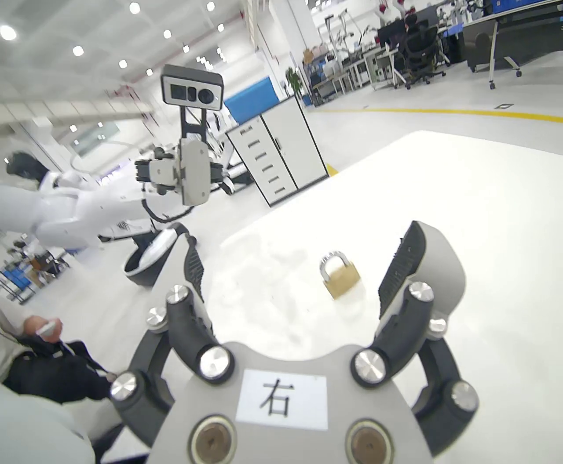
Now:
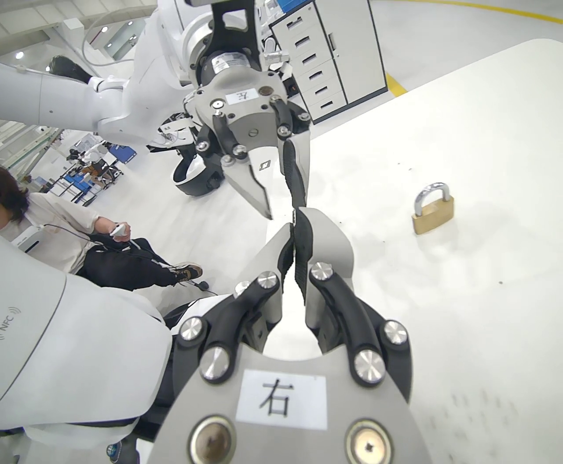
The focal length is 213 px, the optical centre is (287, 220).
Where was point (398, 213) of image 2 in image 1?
[319, 281]
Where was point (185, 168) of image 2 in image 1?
[139, 256]
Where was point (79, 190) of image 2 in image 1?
[16, 287]
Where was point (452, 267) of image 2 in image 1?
[363, 325]
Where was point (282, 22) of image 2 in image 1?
[236, 130]
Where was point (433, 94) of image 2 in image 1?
[340, 181]
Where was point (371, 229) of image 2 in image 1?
[298, 299]
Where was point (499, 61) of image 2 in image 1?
[384, 153]
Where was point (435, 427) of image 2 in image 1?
out of view
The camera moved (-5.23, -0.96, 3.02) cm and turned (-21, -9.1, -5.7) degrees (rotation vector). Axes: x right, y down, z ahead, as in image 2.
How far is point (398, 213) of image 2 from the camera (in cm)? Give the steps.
Same point in image 1: (319, 281)
Lens distortion: small
Corrected for the turn = (319, 281) rotated by (21, 9.1, 5.7) degrees = (351, 207)
Disparity in x = 351 - 398 = -47 px
Pixels from centre = 351 - 287 = 64 px
Depth = (focal length · move right - pixels from centre · move ahead) / disparity = (213 · (-5.23) - 64 · 3.02) / (-47) = (-1113.99 - 193.28) / (-47) = -1307.27 / (-47) = 27.8 cm
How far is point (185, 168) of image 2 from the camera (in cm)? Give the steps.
Same point in image 1: (139, 256)
Lens distortion: too large to triangulate
Estimated depth ≈ 228.5 cm
